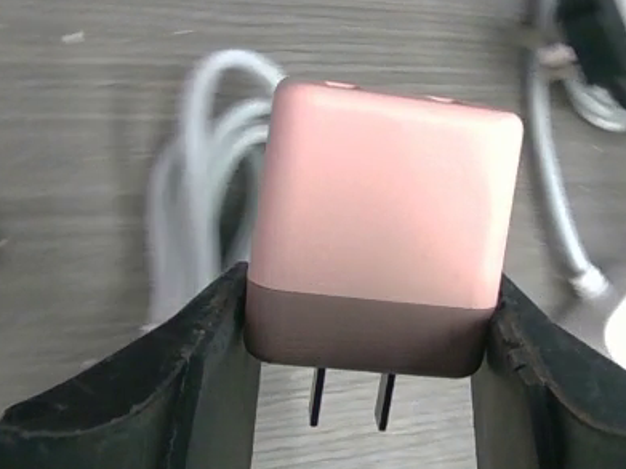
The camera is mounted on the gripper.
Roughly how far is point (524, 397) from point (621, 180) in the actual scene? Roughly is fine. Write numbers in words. twenty-five centimetres
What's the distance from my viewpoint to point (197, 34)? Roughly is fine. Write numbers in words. twenty-five centimetres
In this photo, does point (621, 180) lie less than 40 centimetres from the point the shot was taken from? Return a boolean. true
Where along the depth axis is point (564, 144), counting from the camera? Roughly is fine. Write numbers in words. twenty-nine centimetres
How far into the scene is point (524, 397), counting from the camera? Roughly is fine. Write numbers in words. eight centimetres
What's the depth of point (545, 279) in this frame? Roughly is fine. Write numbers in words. twenty-eight centimetres
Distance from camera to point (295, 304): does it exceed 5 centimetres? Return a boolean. true
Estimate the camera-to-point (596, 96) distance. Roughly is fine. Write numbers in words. twenty-eight centimetres
